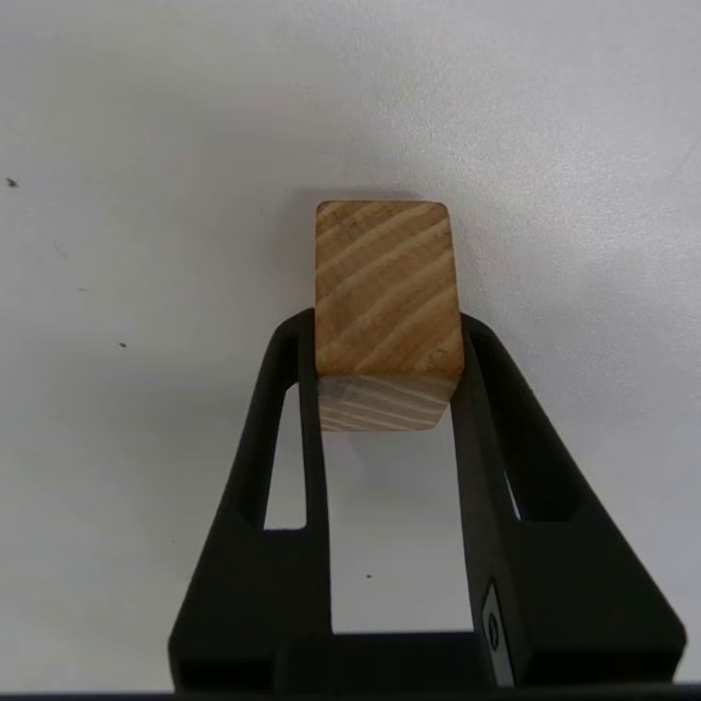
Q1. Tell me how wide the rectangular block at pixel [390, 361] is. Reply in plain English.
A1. In reality, the rectangular block at pixel [390, 361] is 24 millimeters wide.

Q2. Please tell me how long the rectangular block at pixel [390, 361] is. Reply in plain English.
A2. The real-world length of the rectangular block at pixel [390, 361] comes to approximately 43 millimeters.

